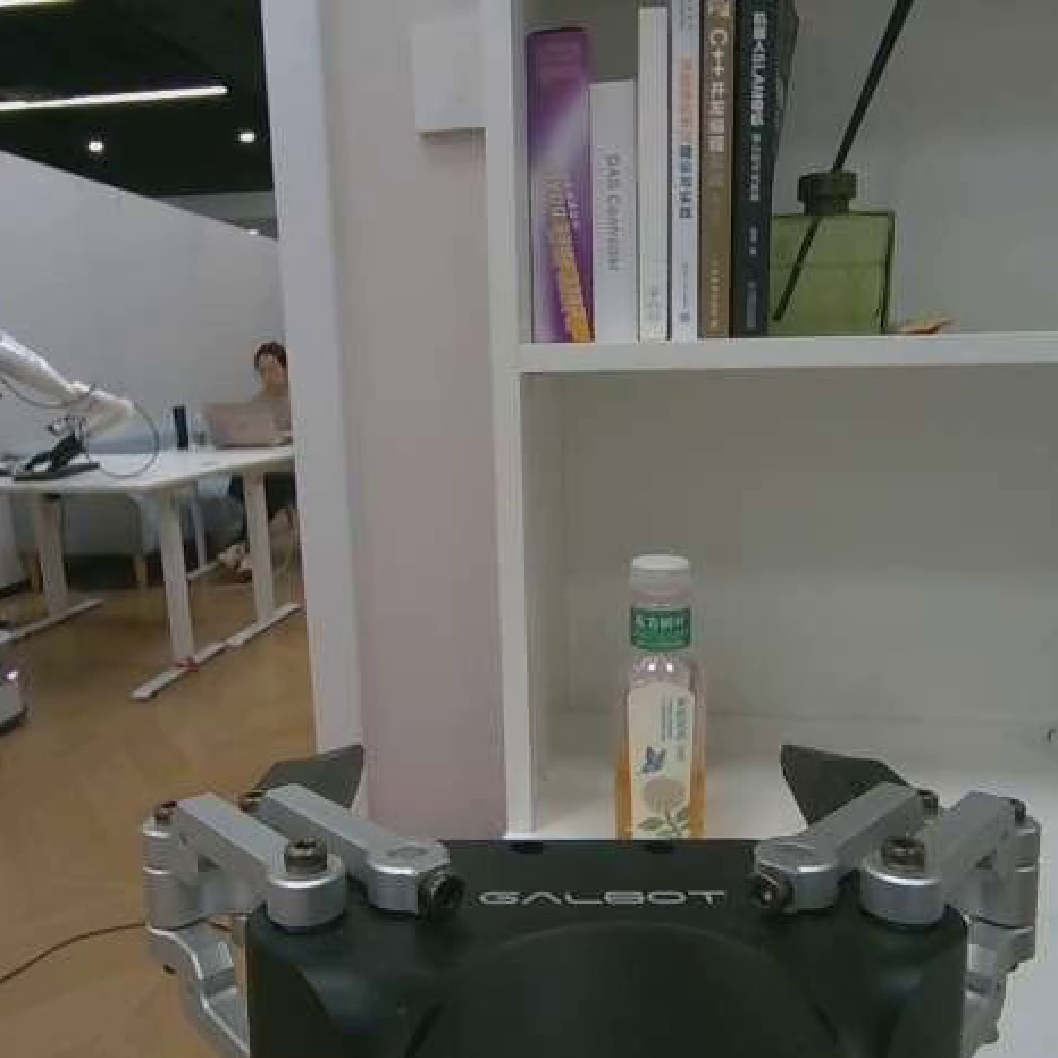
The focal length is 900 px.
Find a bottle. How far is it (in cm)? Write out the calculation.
Pixel: (664, 725)
Opposite edges: (625, 695), (702, 695)
Apparent size = 702 - 625 = 77 px
True size ~ 5.0 cm
Distance = focal length * true size / apparent size = 900 * 5.0 / 77 = 58.4 cm
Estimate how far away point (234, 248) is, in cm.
580.3
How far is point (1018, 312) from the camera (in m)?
0.75
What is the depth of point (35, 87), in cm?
573.7
